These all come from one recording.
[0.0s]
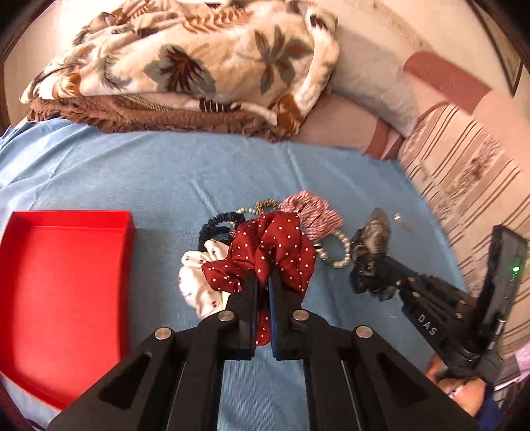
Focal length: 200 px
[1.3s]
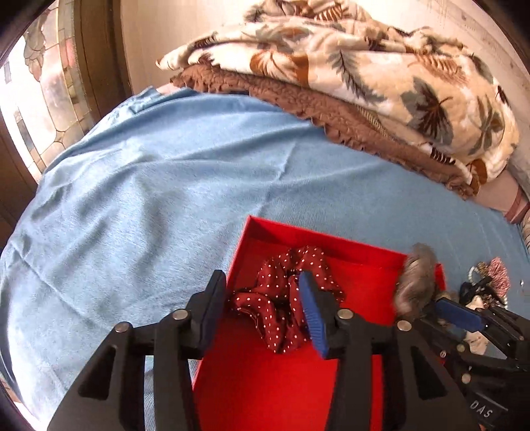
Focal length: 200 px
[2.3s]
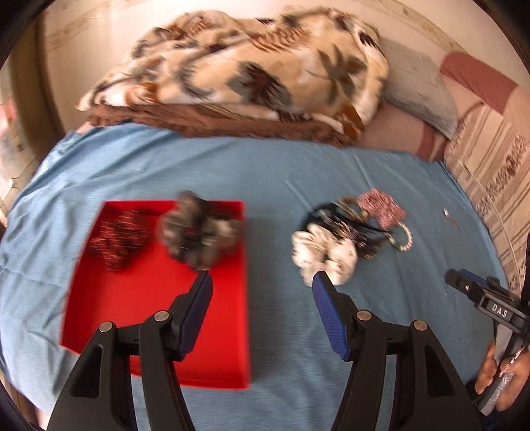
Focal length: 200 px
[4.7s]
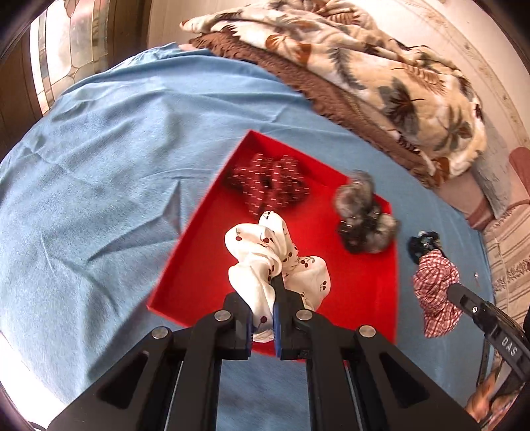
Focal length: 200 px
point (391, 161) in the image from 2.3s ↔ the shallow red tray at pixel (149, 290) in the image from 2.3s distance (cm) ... 62.2
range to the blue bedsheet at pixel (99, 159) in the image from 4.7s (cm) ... 19.4
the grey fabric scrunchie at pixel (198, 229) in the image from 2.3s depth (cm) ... 23.5
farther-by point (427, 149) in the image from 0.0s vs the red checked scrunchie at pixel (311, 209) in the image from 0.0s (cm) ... 15.8
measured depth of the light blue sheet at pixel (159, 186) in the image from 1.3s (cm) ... 23.4
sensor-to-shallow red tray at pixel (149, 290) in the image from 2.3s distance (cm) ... 21.6
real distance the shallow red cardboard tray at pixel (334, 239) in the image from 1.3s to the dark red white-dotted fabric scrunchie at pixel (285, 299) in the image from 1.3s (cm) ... 7.3
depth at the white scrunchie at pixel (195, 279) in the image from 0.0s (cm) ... 17.4
